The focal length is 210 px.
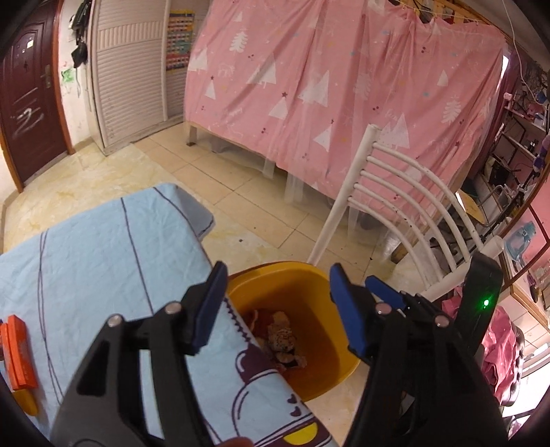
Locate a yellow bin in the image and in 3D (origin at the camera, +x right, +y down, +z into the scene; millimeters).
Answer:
[311,285], at (63, 130, 385)

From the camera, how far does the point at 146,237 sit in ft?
0.721

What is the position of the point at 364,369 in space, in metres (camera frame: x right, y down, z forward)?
(0.407, 0.716, 0.745)

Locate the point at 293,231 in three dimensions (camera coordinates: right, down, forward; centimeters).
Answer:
(9.1, 8.7, 128.4)

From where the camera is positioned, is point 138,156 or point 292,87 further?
point 138,156

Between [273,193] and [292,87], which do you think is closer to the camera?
[292,87]

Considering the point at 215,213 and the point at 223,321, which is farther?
the point at 215,213

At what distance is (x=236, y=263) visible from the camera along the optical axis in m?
1.067

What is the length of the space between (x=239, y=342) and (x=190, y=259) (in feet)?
0.338

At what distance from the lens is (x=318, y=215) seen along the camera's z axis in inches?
55.72

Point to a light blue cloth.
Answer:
(96, 258)

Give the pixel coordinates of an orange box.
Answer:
(19, 351)

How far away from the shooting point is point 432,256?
32.9 centimetres

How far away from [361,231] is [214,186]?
3.493ft

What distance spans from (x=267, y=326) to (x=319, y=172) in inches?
37.70

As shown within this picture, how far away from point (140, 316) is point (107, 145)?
2.131m

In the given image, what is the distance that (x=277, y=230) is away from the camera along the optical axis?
1.268m

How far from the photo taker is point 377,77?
86.8 centimetres

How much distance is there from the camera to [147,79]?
1.419 metres

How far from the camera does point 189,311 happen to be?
0.243 feet
